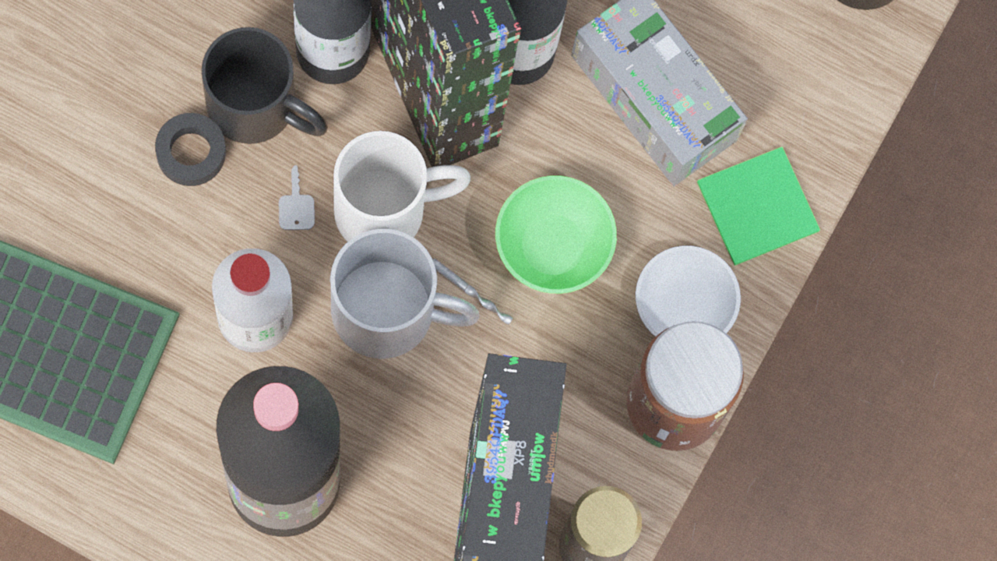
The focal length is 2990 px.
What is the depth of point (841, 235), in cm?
310.2
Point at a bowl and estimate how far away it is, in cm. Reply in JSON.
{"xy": [687, 290], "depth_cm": 239.1}
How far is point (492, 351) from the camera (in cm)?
237.5
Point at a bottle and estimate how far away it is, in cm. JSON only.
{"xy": [253, 300], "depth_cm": 224.9}
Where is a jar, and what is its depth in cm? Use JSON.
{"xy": [685, 386], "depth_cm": 223.3}
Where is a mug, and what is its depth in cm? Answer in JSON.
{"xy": [254, 88], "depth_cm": 241.2}
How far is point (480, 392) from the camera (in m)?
2.16
